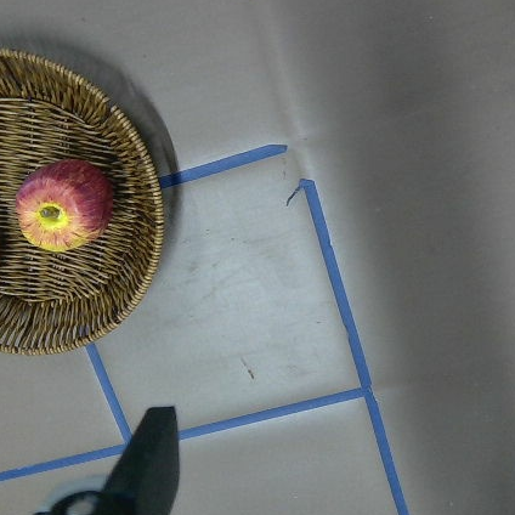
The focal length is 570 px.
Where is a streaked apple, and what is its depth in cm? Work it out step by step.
Position in the image: (64, 198)
Edge pixels: (19, 220), (112, 189)
Size in the image = sqrt((112 - 19)^2 + (220 - 189)^2) = 98 px
Actual size ≈ 7.0 cm
Depth = focal length * actual size / size in the image = 570 * 7.0 / 98 = 40.7 cm
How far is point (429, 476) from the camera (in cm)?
54.7
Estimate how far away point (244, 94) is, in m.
0.45
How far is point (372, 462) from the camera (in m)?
0.55
